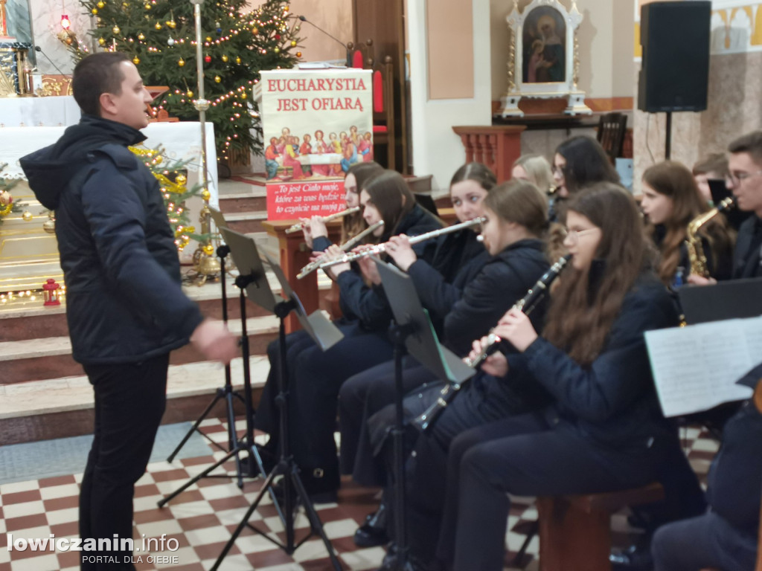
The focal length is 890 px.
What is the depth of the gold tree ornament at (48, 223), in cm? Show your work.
Edges: (49, 210), (48, 233)
Physical size ~ 13.4 cm
Size in pixels = sqrt((49 - 48)**2 + (233 - 210)**2) = 23 px
Depth = focal length * physical size / size in pixels = 890 * 13.4 / 23 = 518.5 cm
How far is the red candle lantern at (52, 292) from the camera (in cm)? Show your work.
Edges: (51, 278), (52, 306)
Physical size ~ 15.6 cm
Size in pixels = sqrt((52 - 51)**2 + (306 - 278)**2) = 28 px
Depth = focal length * physical size / size in pixels = 890 * 15.6 / 28 = 495.9 cm
